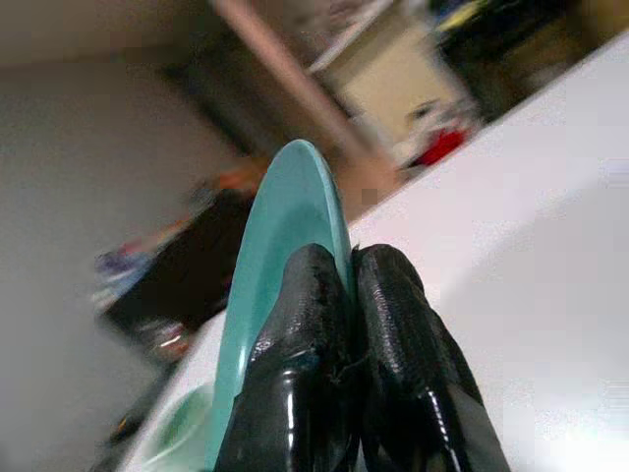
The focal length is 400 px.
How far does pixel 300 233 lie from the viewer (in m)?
0.20

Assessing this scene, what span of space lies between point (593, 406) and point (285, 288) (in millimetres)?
200

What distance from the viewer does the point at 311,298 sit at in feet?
0.23

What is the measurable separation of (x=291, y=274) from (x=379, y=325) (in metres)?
0.02

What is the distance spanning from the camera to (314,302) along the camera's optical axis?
6.9 centimetres

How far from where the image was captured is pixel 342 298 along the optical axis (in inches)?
2.92

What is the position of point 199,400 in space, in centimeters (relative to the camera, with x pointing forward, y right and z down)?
(38.7, -11.2, 16.5)

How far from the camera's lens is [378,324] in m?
0.07

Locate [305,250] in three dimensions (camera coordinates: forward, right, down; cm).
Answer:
(8.6, -0.2, 0.4)

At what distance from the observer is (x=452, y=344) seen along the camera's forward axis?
6.7 centimetres

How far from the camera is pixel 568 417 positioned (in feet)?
0.66

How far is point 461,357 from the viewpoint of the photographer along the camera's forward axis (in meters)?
0.07

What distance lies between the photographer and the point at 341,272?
8.1 cm

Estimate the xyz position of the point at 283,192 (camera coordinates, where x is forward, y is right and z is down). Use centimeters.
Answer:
(20.1, -1.6, -1.9)
